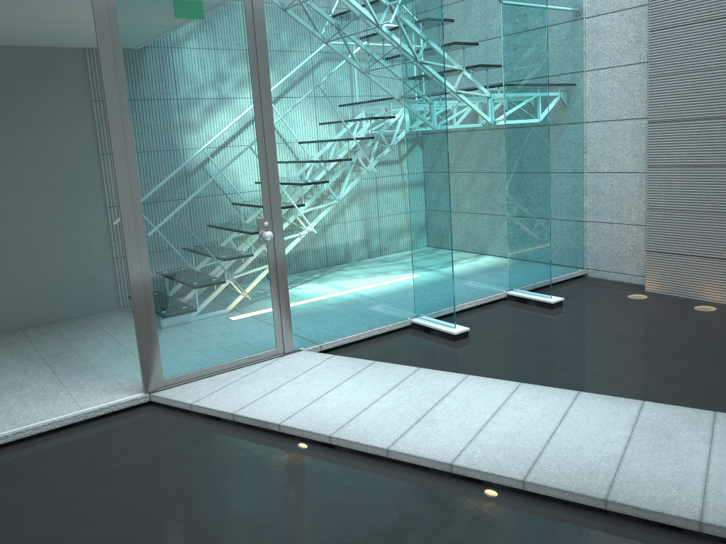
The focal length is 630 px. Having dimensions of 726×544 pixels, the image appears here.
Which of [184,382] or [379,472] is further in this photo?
[184,382]

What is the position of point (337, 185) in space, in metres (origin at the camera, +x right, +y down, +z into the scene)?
(-0.15, -0.39, 3.74)

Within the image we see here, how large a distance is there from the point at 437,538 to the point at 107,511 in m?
1.19

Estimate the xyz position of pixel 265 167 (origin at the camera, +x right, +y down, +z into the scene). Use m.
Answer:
(-0.54, -0.45, 3.45)

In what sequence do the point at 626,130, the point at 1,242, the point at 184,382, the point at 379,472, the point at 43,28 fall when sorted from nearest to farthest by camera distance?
the point at 379,472, the point at 184,382, the point at 43,28, the point at 1,242, the point at 626,130

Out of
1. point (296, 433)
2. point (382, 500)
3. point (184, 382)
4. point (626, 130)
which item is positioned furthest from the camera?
point (626, 130)

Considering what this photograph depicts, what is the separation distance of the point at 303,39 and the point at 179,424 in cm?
214

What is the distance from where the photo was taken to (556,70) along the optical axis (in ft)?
15.8

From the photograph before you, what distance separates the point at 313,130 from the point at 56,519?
2287mm

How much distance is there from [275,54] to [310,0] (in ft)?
1.28

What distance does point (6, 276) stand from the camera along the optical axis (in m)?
4.52

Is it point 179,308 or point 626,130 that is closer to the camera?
point 179,308

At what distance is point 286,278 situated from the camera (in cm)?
359

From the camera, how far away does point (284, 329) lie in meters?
3.62

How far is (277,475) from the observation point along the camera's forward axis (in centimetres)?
243

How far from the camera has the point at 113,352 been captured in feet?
12.8

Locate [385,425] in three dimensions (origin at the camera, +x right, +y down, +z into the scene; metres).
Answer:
(0.09, 0.74, 2.66)

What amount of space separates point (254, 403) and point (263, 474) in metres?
0.57

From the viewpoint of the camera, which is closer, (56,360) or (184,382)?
(184,382)

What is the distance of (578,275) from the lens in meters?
5.21

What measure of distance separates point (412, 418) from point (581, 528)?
872mm

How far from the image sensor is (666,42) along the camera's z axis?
429cm

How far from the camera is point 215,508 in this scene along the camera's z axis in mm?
2229
